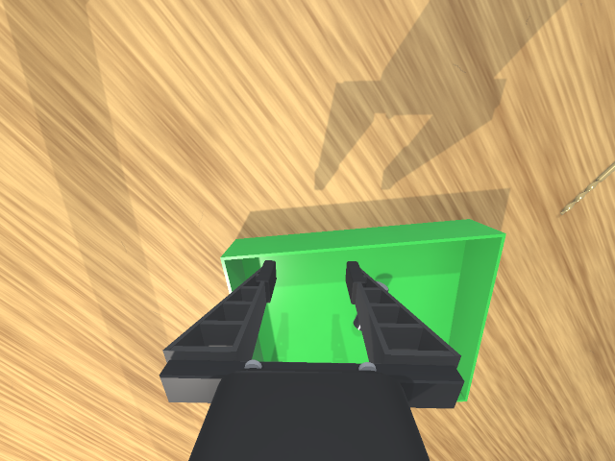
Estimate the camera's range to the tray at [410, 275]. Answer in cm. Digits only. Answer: 20.5
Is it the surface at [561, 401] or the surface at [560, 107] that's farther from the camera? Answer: surface at [561, 401]
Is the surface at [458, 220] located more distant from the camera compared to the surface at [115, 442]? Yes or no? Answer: No.
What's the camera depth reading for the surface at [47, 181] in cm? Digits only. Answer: 17.9
